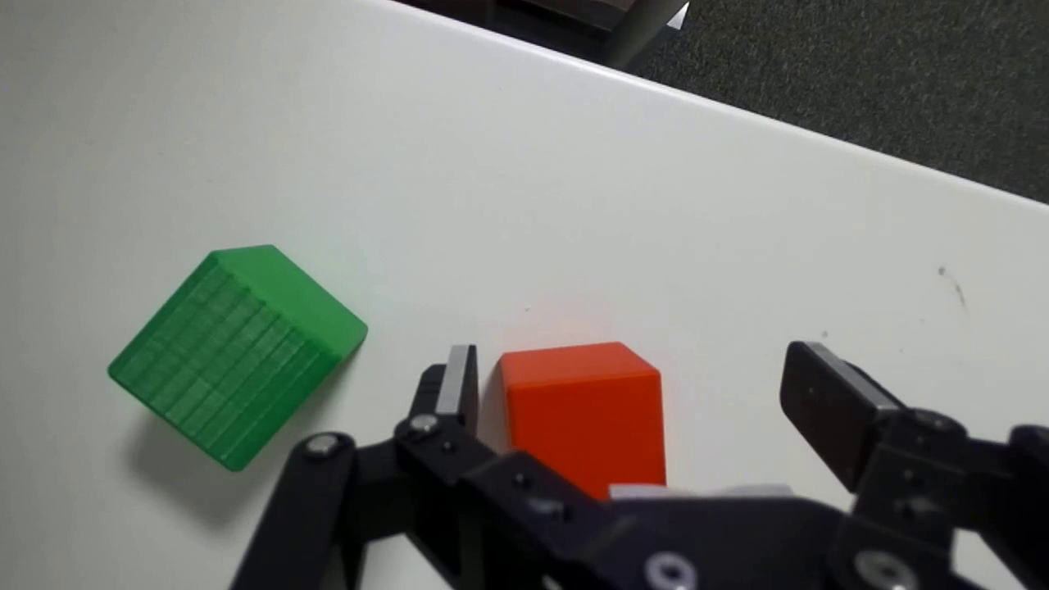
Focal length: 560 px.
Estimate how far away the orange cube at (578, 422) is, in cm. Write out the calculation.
Actual span ≈ 5.0 cm
Edges: (504, 430), (663, 414)
Apparent span = √((663 − 504)² + (430 − 414)²) = 160 px
Depth = focal length × actual span / apparent span = 560 × 5.0 / 160 = 17.5 cm
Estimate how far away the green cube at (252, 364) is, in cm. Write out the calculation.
Actual span ≈ 4.8 cm
Edges: (173, 293), (299, 406)
Apparent span = √((299 − 173)² + (406 − 293)²) = 169 px
Depth = focal length × actual span / apparent span = 560 × 4.8 / 169 = 15.9 cm
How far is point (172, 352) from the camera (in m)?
0.163
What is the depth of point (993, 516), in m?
0.105
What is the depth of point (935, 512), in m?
0.082
